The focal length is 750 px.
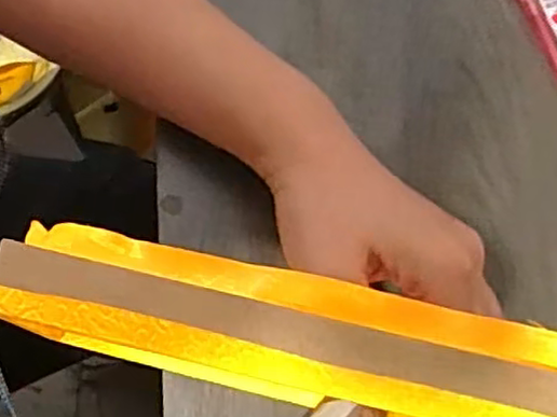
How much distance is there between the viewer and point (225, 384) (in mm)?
366

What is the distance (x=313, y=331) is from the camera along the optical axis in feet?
0.686

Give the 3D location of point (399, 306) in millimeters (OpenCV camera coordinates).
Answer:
(32, 27, 219)

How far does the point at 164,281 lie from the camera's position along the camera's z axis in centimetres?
20.3

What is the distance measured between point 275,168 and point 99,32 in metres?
0.105

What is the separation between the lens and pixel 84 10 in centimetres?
33.7

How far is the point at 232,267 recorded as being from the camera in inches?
8.36

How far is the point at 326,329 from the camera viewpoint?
210 mm

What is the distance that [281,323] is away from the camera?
20.8cm

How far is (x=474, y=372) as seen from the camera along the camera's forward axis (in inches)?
8.48

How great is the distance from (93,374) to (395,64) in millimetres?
720

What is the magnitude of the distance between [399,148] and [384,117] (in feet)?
0.059

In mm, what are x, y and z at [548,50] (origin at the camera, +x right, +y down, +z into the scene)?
(139, -84, 435)

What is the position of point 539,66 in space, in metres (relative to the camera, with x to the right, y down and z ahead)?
(0.135, -0.076, 0.435)

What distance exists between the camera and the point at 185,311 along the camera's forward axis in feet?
0.666
